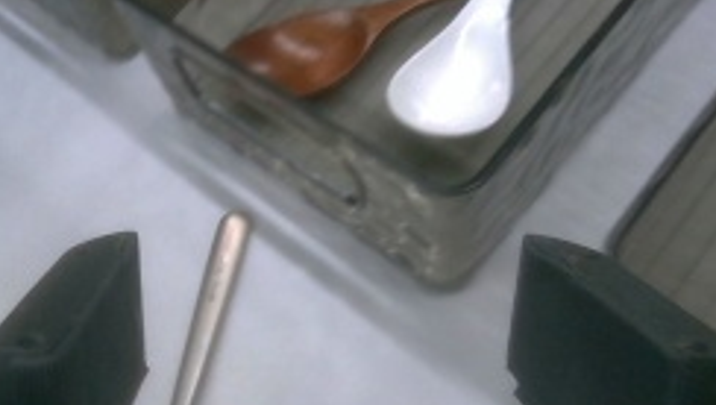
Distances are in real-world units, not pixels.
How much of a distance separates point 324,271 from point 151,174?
0.289 feet

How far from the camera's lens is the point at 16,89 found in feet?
0.96

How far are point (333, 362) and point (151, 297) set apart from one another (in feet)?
0.25

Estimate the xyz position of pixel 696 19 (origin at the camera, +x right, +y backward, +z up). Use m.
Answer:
(0.129, -0.269, 0.070)

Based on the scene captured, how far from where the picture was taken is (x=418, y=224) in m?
0.19

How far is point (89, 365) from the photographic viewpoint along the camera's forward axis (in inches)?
2.83

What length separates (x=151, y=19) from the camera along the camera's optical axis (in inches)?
7.89

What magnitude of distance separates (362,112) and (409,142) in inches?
0.93

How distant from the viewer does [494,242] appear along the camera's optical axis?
0.739ft

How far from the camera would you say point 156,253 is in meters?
0.24

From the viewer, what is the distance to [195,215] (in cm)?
25.1

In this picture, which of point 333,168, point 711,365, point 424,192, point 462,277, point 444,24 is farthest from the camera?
point 444,24

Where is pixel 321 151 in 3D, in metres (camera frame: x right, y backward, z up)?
(-0.012, -0.191, 0.015)

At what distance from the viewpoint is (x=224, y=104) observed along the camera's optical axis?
0.723 feet

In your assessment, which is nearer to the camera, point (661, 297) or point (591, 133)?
point (661, 297)

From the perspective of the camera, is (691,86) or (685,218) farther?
(691,86)

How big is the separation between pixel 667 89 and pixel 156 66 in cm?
19.3

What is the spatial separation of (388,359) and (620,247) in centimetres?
8.7

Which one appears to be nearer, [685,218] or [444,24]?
[685,218]

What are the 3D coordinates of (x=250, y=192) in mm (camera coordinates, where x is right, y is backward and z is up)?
(-43, -253, 4)

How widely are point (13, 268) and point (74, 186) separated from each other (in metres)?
0.04

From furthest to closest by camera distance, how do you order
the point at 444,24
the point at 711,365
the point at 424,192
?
the point at 444,24 > the point at 424,192 > the point at 711,365

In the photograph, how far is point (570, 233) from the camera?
23.4 cm
